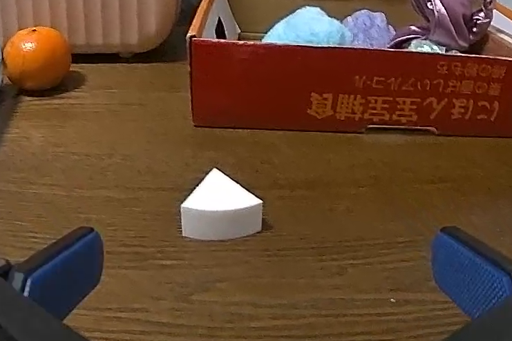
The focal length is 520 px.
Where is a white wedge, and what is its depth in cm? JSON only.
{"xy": [222, 205], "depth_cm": 27.2}
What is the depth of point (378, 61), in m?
0.368
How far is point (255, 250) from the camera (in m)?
0.271
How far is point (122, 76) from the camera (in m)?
0.481
